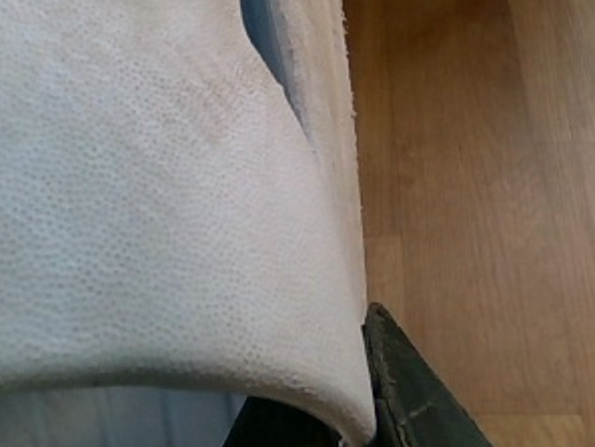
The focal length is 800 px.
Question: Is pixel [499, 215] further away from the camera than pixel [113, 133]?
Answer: yes

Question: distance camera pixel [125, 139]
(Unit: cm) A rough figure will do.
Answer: 6 cm

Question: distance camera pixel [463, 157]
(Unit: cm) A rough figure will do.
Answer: 61 cm

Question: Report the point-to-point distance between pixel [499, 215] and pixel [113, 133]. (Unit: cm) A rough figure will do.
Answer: 54 cm

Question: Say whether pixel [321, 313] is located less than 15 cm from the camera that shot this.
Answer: yes

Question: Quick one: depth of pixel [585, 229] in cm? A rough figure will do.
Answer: 57 cm

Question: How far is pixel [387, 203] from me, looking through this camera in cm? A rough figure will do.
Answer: 60 cm

